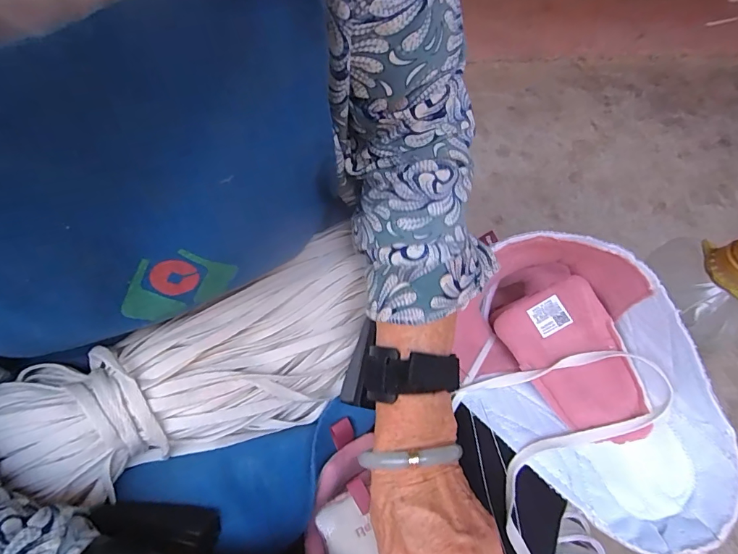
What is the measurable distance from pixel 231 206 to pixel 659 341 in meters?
0.288

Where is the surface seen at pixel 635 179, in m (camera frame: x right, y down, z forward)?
(0.599, -0.215, 0.960)

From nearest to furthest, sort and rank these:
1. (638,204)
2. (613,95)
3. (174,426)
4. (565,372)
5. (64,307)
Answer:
(64,307) → (174,426) → (565,372) → (638,204) → (613,95)

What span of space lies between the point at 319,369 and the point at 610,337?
0.720ft

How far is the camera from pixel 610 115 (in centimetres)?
106.8

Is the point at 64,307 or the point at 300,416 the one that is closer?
the point at 64,307

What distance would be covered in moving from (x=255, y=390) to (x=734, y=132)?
128.6 centimetres

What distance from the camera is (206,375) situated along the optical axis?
0.287m

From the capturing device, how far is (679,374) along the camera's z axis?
273 mm

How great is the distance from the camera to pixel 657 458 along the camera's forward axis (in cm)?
28.0

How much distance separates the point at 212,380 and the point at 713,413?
32.1 centimetres

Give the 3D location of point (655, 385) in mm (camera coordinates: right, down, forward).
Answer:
(201, 77, 288)

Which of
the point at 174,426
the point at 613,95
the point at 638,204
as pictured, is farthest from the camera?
the point at 613,95

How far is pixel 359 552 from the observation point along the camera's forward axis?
266 mm

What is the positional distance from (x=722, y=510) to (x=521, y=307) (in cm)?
18.2

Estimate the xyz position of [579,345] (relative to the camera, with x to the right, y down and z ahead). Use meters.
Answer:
(0.163, 0.054, 0.324)

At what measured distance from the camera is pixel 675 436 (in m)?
0.277

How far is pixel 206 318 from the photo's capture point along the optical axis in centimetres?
31.0

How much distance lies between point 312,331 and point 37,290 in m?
0.164

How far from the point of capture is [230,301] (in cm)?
31.9

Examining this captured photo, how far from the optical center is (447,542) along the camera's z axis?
0.730 feet

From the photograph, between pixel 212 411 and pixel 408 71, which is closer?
pixel 408 71
